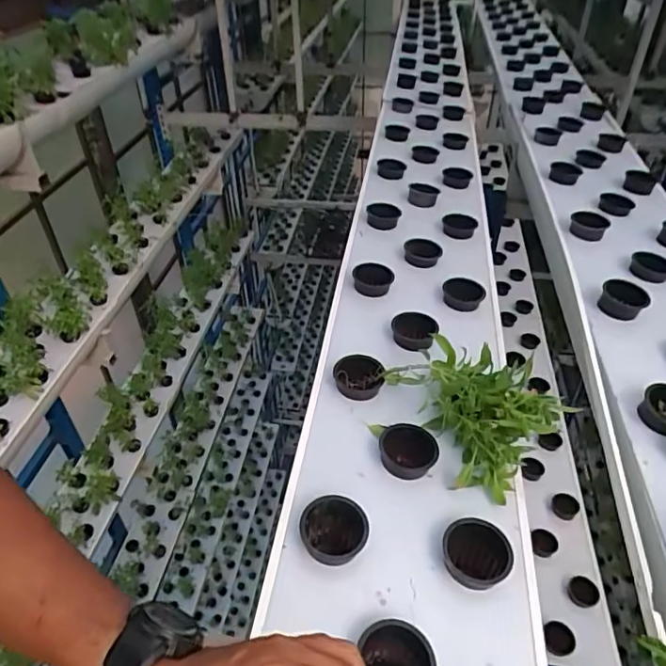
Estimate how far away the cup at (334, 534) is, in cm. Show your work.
Edge pixels: (334, 495), (334, 566)
Real span ≈ 8.4 cm
Span in pixels = 566 − 495 = 71 px
Focal length ≈ 530 px
Depth = focal length × real span / span in pixels = 530 × 8.4 / 71 = 62.7 cm
